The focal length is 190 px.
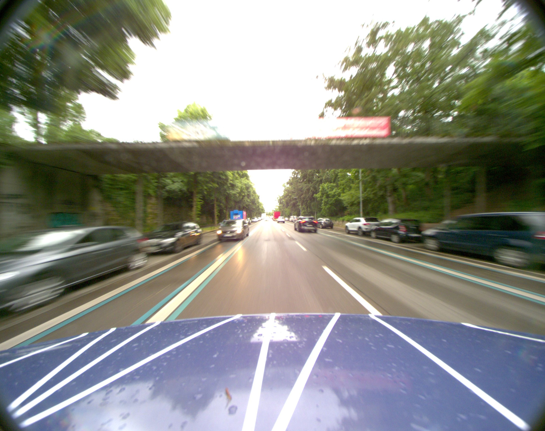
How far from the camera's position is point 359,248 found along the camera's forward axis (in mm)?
10027

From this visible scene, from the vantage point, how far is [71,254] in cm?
406

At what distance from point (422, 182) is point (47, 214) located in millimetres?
29008

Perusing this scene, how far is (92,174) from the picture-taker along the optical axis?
12378 mm

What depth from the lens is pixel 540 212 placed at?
975 cm

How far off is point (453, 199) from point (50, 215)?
26.9m

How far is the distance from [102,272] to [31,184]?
1040cm

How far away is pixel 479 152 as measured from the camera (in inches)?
403

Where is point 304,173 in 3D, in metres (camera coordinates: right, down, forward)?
(7.93, -11.29, 48.66)

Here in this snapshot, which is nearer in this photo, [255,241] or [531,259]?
[531,259]

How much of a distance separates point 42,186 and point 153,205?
11194mm

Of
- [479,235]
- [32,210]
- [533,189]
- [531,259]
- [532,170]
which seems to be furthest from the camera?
[532,170]

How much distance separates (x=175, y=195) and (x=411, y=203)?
2785cm

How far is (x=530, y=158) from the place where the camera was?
11281mm

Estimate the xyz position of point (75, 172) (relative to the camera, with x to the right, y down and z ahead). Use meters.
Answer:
(-12.09, -2.77, 11.67)

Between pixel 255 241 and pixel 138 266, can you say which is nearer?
pixel 138 266

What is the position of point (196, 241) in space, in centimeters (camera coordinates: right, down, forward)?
(-434, 135, 1082)

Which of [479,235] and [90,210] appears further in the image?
[90,210]

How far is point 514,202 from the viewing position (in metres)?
11.7

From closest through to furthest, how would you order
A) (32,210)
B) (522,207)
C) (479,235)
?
1. (479,235)
2. (522,207)
3. (32,210)

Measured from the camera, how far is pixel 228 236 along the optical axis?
1251cm

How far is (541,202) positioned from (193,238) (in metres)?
18.4

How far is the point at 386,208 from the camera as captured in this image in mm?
26780
